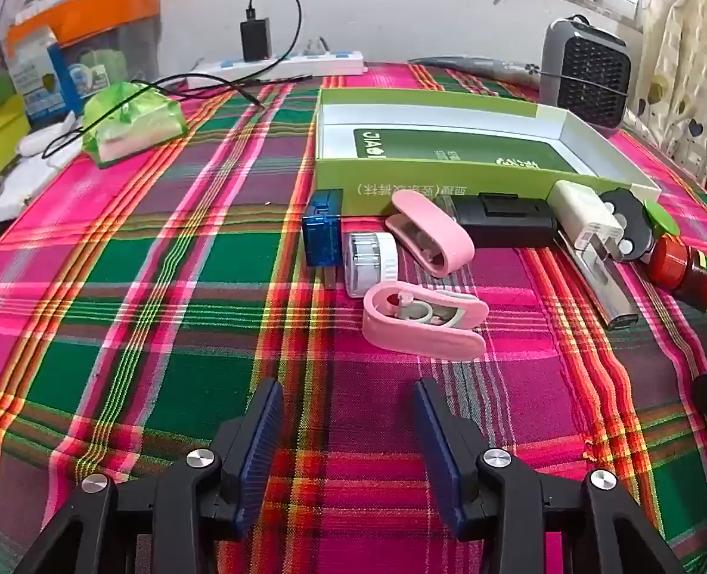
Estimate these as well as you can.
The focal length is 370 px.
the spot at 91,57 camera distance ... 406 mm.
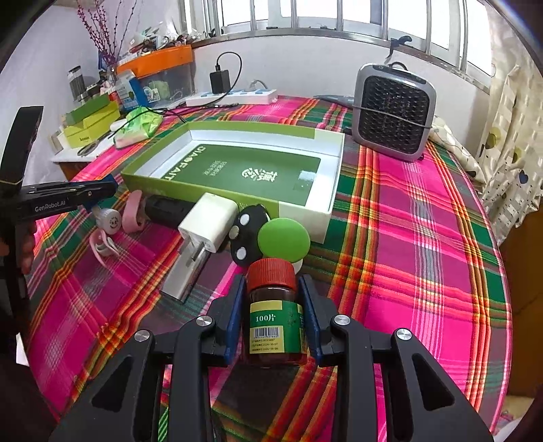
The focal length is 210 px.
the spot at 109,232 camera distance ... 174 mm.
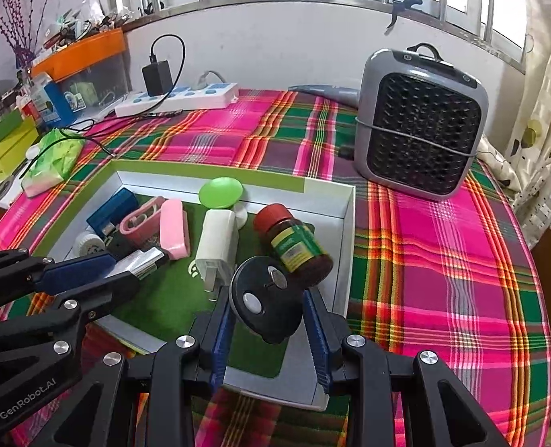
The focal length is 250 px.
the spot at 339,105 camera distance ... 377 mm.
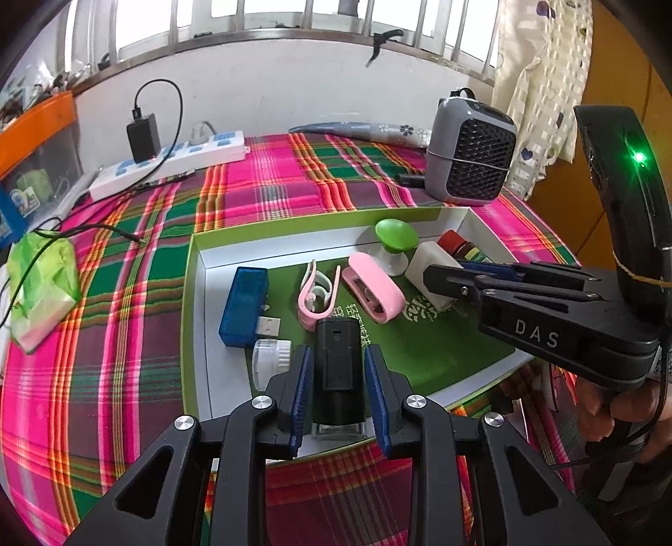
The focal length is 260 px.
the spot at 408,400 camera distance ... 78 mm.
